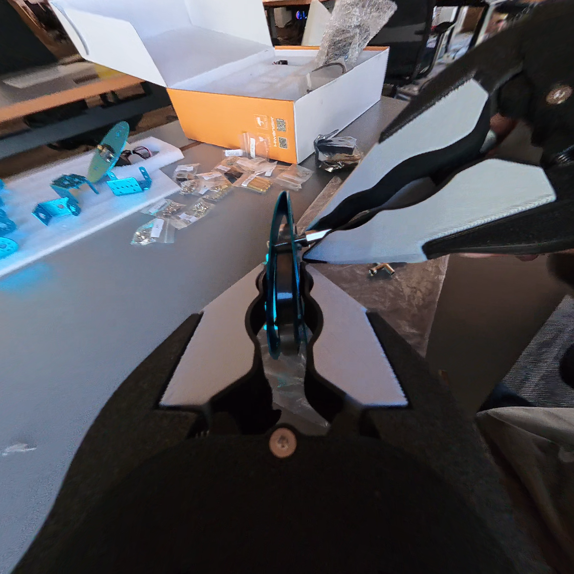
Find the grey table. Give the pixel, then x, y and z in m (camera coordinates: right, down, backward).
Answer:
[108,311], at (-0.187, 0.025, -0.252)

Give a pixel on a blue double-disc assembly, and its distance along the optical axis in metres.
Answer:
[281,279], 0.123 metres

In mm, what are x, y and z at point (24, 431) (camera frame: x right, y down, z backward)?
(-205, 113, -189)

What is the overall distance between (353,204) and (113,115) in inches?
52.13

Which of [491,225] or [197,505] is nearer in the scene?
[197,505]

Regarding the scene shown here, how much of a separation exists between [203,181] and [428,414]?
403 mm

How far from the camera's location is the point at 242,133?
0.40 meters

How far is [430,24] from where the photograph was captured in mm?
1493

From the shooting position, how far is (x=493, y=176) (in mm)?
89

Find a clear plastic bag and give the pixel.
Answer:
[400, 292]

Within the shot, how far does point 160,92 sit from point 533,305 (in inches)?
55.19

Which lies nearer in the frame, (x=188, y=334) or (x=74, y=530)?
(x=74, y=530)

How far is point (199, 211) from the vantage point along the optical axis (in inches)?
13.49

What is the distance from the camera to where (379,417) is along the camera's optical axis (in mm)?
60

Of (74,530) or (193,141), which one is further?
(193,141)

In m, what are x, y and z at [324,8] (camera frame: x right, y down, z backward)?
(0.343, -2.528, -2.187)

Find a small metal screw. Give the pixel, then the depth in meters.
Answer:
(313, 236), 0.136 meters

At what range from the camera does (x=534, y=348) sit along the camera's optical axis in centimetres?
92.3

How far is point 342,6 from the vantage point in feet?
1.46

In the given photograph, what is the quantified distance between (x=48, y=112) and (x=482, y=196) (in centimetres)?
147.4

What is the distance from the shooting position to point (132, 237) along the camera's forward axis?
322 mm

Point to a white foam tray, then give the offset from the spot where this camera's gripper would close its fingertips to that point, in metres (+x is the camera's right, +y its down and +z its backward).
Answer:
(93, 214), offset (-0.287, -0.093, -0.204)
